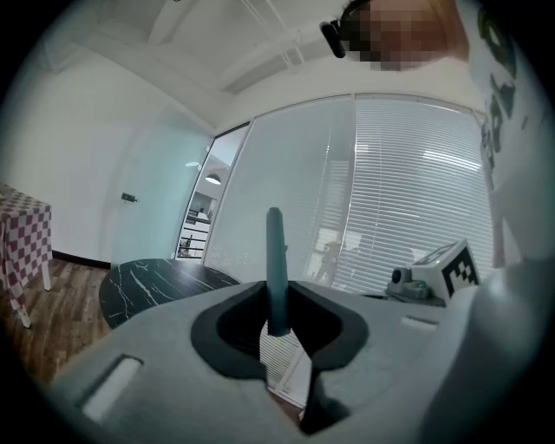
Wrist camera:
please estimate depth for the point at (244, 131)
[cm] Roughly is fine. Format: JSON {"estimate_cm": 157}
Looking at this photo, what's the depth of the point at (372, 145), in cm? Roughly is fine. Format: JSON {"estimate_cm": 67}
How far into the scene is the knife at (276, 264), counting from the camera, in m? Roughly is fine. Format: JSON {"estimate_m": 0.11}
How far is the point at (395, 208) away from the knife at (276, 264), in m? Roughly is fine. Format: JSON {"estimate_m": 0.76}
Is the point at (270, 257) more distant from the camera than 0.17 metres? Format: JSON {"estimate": false}
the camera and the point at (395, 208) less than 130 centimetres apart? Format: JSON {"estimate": true}
